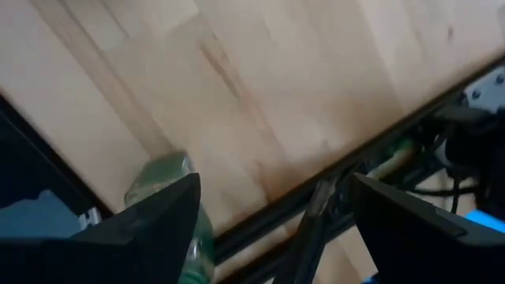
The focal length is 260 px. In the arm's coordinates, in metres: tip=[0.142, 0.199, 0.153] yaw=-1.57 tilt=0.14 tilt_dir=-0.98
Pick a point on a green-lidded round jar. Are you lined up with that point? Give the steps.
Green-lidded round jar: pixel (164, 170)
Spot straight below the gripper: (245, 115)
Offset right in the image: about -0.075 m
Offset up in the image: about -0.039 m
Image right, in the arm's axes = (cos(yaw), sin(yaw)) = (cos(-1.57), sin(-1.57)) = (0.001, -1.000)
Image up, in the arm's axes = (-sin(yaw), cos(yaw)) = (1.000, 0.001)
Move = offset right * image right + offset up * image up = -0.075 * (0.001, -1.000) + (-0.039) * (1.000, 0.001) = (-0.039, 0.075) m
Goal = tip + move = (0.142, 0.199) + (-0.039, 0.075) = (0.103, 0.274) m
Distance to move = sqrt((-0.039)^2 + 0.075^2) = 0.085 m
Lined up (within 0.02 m)? 0.085 >= 0.02, so no
